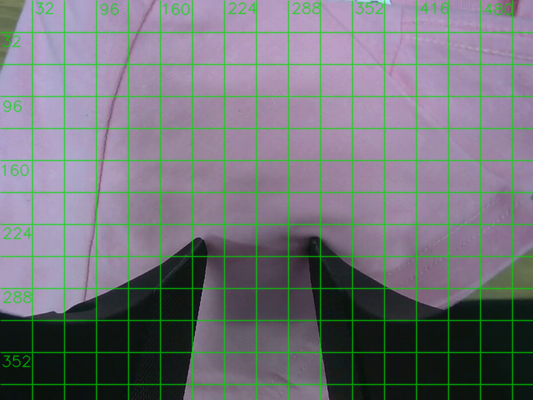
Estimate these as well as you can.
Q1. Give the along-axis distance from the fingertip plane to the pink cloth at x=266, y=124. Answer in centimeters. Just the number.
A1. 4.4

